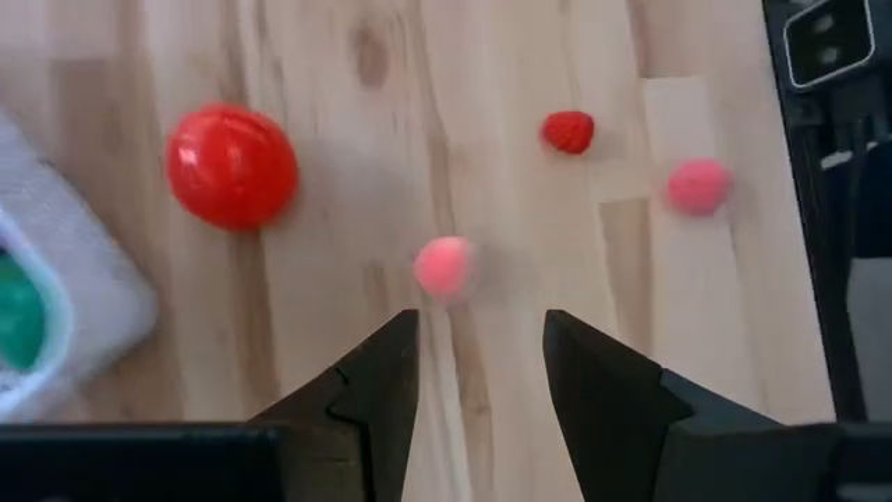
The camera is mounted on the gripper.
- If this photo were rotated 180 degrees, would the big red ball @ (230,154) end up right of centre?
A) yes
B) no
- A
- When the small pink ball @ (443,262) is pulled away from the big red ball @ (230,154), which side of the small pink ball @ (443,262) goes last, left or right?
A) left
B) right
- A
- If this image were a map with north pointing down, which of the big red ball @ (230,154) or the small pink ball @ (443,262) would lie further north?
A) the big red ball
B) the small pink ball
- B
